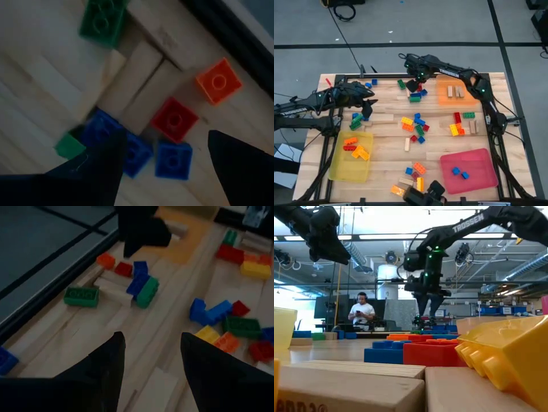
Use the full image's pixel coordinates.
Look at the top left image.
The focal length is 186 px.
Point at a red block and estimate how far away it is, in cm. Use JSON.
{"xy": [174, 119], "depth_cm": 17.1}
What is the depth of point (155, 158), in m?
0.196
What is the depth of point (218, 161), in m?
0.093
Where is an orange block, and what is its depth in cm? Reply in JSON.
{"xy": [217, 81], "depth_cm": 16.8}
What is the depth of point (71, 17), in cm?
17.9
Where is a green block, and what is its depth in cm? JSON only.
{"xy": [103, 20], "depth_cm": 16.0}
